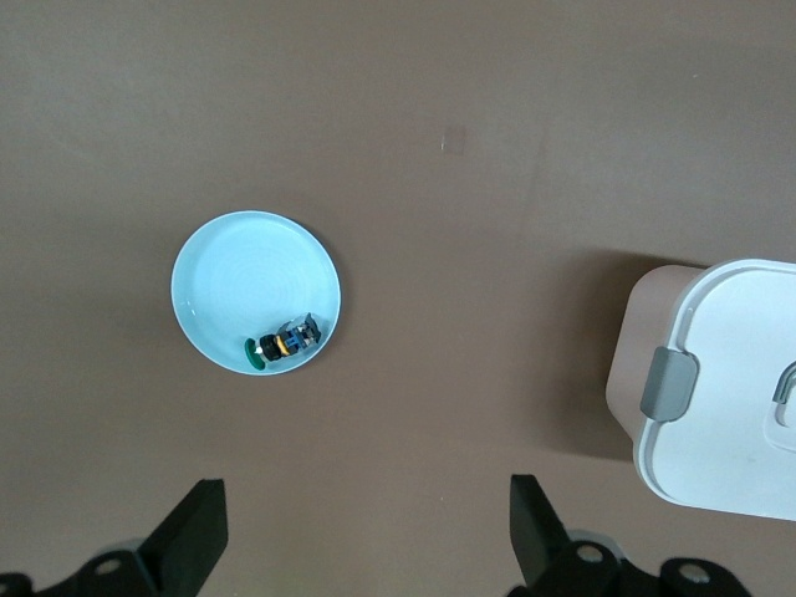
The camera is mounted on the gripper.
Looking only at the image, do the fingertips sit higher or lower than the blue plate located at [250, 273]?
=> lower
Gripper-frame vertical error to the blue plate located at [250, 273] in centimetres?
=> 6.4 up
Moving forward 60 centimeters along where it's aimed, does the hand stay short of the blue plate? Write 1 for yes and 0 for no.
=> 0
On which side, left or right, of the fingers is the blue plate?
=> left
